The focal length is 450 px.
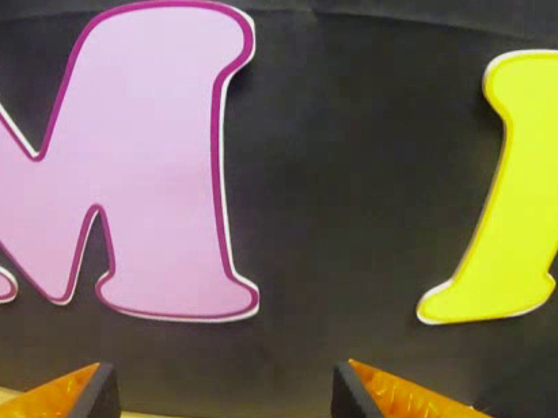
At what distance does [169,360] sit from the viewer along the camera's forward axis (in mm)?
425

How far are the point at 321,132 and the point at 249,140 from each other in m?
0.051

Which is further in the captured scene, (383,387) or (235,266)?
(235,266)

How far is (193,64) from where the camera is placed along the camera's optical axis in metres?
0.272

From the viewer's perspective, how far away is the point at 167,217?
330 millimetres

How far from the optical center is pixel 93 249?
1.129ft

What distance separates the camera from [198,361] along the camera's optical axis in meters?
0.426

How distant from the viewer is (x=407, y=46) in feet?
0.889

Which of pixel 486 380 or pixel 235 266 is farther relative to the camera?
pixel 486 380

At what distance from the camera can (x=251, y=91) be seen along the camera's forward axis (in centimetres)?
28.5

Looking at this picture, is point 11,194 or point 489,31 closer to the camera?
point 489,31

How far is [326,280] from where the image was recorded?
36.8 centimetres

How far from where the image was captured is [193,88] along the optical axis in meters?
0.280

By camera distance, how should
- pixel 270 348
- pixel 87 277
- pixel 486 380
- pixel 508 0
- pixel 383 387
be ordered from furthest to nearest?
pixel 486 380 → pixel 270 348 → pixel 87 277 → pixel 508 0 → pixel 383 387

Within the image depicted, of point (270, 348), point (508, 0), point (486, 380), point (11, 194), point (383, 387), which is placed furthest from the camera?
point (486, 380)

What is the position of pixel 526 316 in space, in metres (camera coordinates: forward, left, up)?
(0.405, -0.271, -0.133)

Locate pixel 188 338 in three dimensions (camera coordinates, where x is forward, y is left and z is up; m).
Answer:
(0.405, 0.086, -0.145)

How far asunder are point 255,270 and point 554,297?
1.061 feet

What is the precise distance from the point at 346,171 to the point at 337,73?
0.081 meters

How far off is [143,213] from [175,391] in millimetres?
276

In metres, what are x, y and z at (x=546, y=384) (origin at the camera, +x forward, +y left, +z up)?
(0.478, -0.384, -0.279)

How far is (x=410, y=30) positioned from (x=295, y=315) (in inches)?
11.22

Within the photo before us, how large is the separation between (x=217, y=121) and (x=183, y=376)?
1.059 ft
